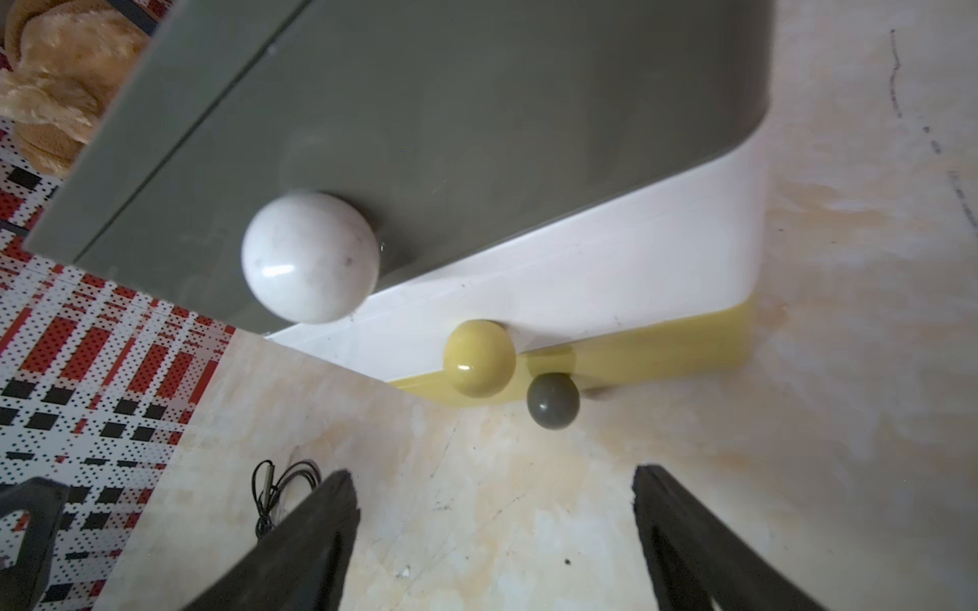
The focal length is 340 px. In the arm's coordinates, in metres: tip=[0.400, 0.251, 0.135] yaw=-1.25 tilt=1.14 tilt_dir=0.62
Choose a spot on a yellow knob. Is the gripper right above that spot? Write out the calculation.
Yellow knob: at (480, 353)
Going straight down, the gripper lands at: (615, 521)
Gap right in the image ≈ -0.007 m
Gap up in the image ≈ 0.043 m
Image right, in the arm's axes = (cos(yaw), sin(yaw)) = (cos(-1.25), sin(-1.25)) = (0.315, -0.949)
Image up, in the arm's axes = (-sin(yaw), cos(yaw)) = (0.949, 0.315)
Move = gap right × image right + gap up × image up = -0.007 × (0.315, -0.949) + 0.043 × (0.949, 0.315) = (0.039, 0.020) m
Goal = tip + move = (0.400, 0.251) + (0.039, 0.020) = (0.439, 0.271) m
Distance to move = √(0.039² + 0.020²) = 0.044 m
Lined up (within 0.02 m)? 0.044 ≥ 0.02, so no
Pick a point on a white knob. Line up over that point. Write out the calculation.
White knob: at (310, 253)
Going straight down, the gripper lands at: (615, 521)
Gap right in the image ≈ -0.006 m
Gap up in the image ≈ 0.037 m
Image right, in the arm's axes = (cos(yaw), sin(yaw)) = (cos(-1.25), sin(-1.25)) = (0.315, -0.949)
Image up, in the arm's axes = (-sin(yaw), cos(yaw)) = (0.949, 0.315)
Move = gap right × image right + gap up × image up = -0.006 × (0.315, -0.949) + 0.037 × (0.949, 0.315) = (0.033, 0.017) m
Goal = tip + move = (0.400, 0.251) + (0.033, 0.017) = (0.433, 0.268) m
Distance to move = √(0.033² + 0.017²) = 0.037 m
Lined up before moving (within 0.02 m)? 0.037 ≥ 0.02, so no
